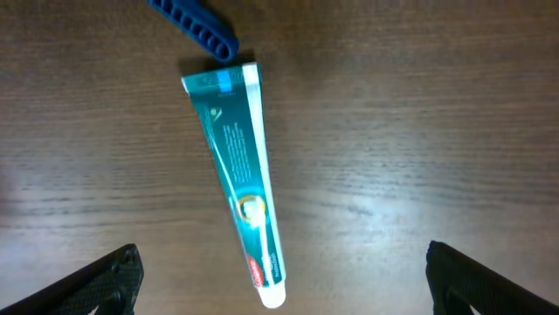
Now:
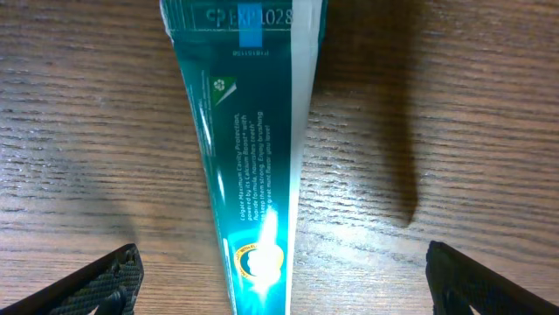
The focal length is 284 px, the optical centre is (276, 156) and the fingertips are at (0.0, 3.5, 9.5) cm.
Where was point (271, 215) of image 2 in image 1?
[252, 179]
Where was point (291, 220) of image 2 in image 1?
[265, 182]
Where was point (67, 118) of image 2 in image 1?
[140, 140]
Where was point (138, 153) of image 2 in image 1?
[179, 155]
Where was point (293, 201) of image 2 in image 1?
[265, 170]
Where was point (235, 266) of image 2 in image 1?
[238, 214]
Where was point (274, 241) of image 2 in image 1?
[258, 195]
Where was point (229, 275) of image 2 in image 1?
[236, 221]
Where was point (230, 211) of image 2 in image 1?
[229, 179]
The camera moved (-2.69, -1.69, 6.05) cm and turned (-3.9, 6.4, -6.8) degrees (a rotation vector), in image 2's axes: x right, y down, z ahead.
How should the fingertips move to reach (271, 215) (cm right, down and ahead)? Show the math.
In image 1: (252, 179)
Lens distortion: small
Without the rotation = (252, 179) rotated by (3.9, -6.4, 6.8) degrees = (218, 155)
Parallax in y = 155 - 215 = -60 px
Pixels from centre = 155 - 156 = -1 px
Depth = (focal length * move down - pixels from centre * move ahead) / parallax = (284 * (-1.69) - (-1) * 6.05) / (-60) = (-479.96 - (-6.05)) / (-60) = -473.91 / (-60) = 7.9 cm
Right of the camera = (x - centre x) * depth / focal length = (271 - 276) * 7.9 / 284 = -0.1 cm
Down from the camera = (y - centre y) * depth / focal length = (215 - 156) * 7.9 / 284 = 1.6 cm
From the fingertips = (right, down, depth) - fingertips = (-0.1, 1.6, 7.9) - (0.0, 3.5, 9.5) = (-0.1, -1.9, -1.6) cm
Between the fingers? no
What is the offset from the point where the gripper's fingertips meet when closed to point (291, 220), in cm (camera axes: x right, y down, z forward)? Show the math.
In image 1: (265, 182)
Lens distortion: small
Without the rotation = (265, 182) rotated by (3.9, -6.4, 6.8) degrees = (231, 159)
Parallax in y = 159 - 220 = -61 px
Pixels from centre = 159 - 156 = 3 px
Depth = (focal length * move down - pixels from centre * move ahead) / parallax = (284 * (-1.69) - 3 * 6.05) / (-61) = (-479.96 - 18.15) / (-61) = -498.11 / (-61) = 8.2 cm
Right of the camera = (x - centre x) * depth / focal length = (291 - 276) * 8.2 / 284 = 0.4 cm
Down from the camera = (y - centre y) * depth / focal length = (220 - 156) * 8.2 / 284 = 1.8 cm
From the fingertips = (right, down, depth) - fingertips = (0.4, 1.8, 8.2) - (0.0, 3.5, 9.5) = (0.4, -1.7, -1.3) cm
Between the fingers? no
